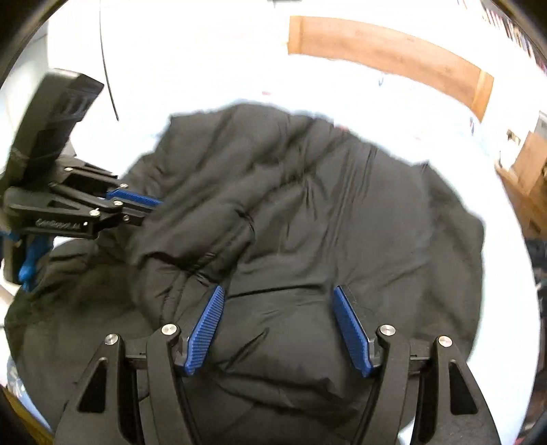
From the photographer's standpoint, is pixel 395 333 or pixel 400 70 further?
pixel 400 70

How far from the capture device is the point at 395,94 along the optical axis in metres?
0.72

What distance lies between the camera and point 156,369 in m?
0.05

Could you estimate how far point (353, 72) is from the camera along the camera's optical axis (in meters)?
0.77

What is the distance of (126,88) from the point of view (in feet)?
2.20

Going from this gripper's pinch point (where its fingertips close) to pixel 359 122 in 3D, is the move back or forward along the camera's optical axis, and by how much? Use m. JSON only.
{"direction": "forward", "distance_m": 0.326}

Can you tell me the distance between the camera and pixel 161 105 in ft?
1.58

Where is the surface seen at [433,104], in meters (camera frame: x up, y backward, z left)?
(0.622, -0.676, -0.763)

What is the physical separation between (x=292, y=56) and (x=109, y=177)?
4.419ft

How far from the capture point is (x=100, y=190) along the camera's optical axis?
11.5cm

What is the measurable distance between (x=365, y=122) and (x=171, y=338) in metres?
0.58

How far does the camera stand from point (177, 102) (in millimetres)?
521

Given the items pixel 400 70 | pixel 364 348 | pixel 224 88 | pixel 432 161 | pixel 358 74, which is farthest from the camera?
pixel 400 70

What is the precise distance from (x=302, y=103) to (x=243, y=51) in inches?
48.73

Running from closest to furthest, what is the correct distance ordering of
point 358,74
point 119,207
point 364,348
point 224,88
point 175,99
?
point 364,348
point 119,207
point 175,99
point 224,88
point 358,74

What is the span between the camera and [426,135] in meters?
0.48

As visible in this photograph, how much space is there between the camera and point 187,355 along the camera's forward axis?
0.197 ft

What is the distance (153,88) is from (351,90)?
3.330 feet

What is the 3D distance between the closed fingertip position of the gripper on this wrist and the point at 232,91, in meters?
0.71

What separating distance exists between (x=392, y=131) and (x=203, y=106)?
0.52 m

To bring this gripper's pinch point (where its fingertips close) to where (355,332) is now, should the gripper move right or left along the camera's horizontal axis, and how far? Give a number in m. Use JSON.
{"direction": "right", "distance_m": 0.030}

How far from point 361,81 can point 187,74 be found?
1.00 meters

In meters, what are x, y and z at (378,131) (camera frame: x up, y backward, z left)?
(0.245, -0.430, -0.246)

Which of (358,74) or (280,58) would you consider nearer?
(358,74)

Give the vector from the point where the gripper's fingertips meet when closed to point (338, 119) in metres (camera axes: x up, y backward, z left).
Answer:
(0.311, -0.319, -0.147)

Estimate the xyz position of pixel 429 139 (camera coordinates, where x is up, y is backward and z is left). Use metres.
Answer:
(0.278, -0.466, -0.457)
